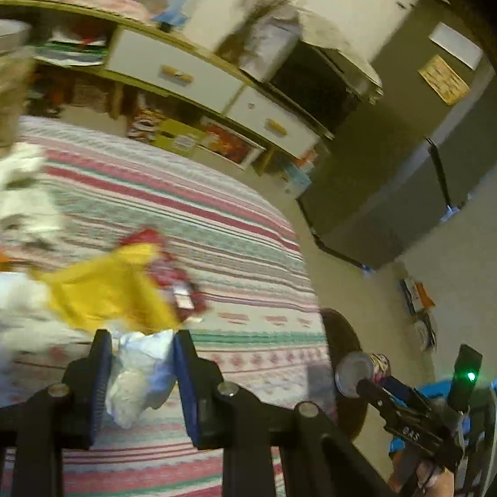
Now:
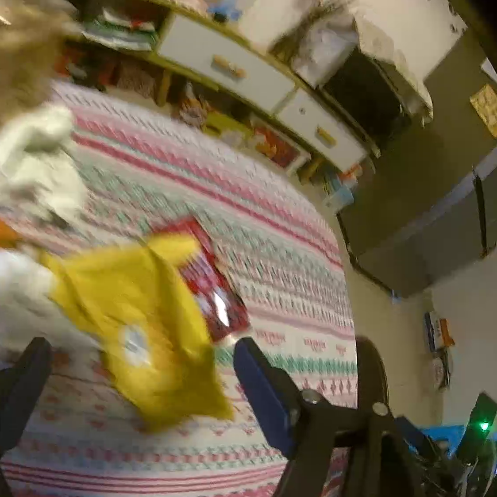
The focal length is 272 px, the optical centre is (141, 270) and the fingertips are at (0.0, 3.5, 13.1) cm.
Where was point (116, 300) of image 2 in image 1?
[96, 301]
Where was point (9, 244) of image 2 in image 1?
[3, 267]
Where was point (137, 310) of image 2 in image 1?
[115, 307]
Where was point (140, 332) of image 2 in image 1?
[120, 323]
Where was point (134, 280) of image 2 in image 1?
[109, 283]
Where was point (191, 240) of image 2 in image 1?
[153, 245]
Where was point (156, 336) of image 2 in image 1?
[133, 325]
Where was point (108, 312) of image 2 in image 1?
[91, 311]
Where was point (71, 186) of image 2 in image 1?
[49, 214]
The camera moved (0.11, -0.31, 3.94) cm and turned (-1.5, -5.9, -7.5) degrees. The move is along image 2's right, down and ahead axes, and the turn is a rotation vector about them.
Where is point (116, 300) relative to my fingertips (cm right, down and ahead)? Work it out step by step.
Match in image 1: (96, 301)
Lens distortion: too large to triangulate
Estimated depth ~ 14.7 cm
Right of the camera = (x - centre x) * depth / focal length = (116 - 141) * 14.7 / 272 = -1.4 cm
Down from the camera = (y - centre y) * depth / focal length = (300 - 270) * 14.7 / 272 = 1.6 cm
From the fingertips = (right, down, depth) - fingertips = (-1.4, 1.6, 14.7) - (0.0, 3.5, 13.1) = (-1.4, -1.9, 1.6) cm
If I closed now, would that point be between the fingertips? no
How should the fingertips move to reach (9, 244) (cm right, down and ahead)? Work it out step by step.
Match in image 1: (3, 267)
Lens distortion: significant, but it mostly cancels in the depth
With the camera's turn undone = (3, 267) rotated by (1.5, 5.9, 7.5) degrees = (38, 245)
Shift in x = 38 - 9 = 29 px
Pixels from centre = 38 - 141 = -103 px
Depth = (focal length * move right - pixels from centre * move ahead) / shift = (272 * 0.11 - (-103) * 3.94) / 29 = (29.92 - (-405.82)) / 29 = 435.74 / 29 = 15.0 cm
Right of the camera ~ -8.0 cm
Down from the camera ~ -1.6 cm
From the fingertips = (right, down, depth) - fingertips = (-8.0, -1.6, 15.0) - (0.0, 3.5, 13.1) = (-8.0, -5.1, 1.9) cm
If I closed now, would that point be between the fingertips? no
